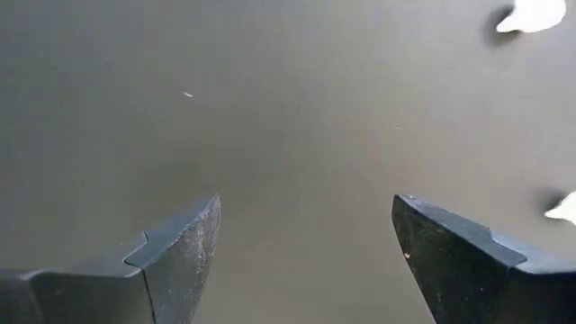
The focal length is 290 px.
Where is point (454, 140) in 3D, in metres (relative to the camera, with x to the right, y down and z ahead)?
(0.148, -0.019, 0.257)

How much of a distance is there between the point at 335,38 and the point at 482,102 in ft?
0.494

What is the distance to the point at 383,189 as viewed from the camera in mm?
241

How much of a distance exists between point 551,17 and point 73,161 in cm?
40.1

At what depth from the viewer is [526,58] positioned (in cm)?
27.5

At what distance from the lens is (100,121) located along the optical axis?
19.0 cm

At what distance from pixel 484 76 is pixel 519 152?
0.081 m

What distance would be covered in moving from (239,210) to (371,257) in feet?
0.377

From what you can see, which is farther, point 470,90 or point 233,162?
point 470,90

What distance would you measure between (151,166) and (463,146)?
25.6 cm

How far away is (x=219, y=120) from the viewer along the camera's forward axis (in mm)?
208

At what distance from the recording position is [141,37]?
0.195 m

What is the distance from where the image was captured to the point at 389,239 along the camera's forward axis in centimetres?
24.3

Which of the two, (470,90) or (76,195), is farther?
(470,90)

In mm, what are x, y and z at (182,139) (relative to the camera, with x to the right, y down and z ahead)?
(-72, -16, 202)

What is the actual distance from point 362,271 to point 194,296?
0.607ft

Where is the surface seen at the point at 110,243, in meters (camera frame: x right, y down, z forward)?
(-0.117, 0.053, 0.193)

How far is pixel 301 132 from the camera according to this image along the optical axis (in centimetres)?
22.3

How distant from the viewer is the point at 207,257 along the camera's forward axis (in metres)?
0.091

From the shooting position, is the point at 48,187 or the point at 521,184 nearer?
the point at 48,187

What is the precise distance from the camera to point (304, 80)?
0.223 m
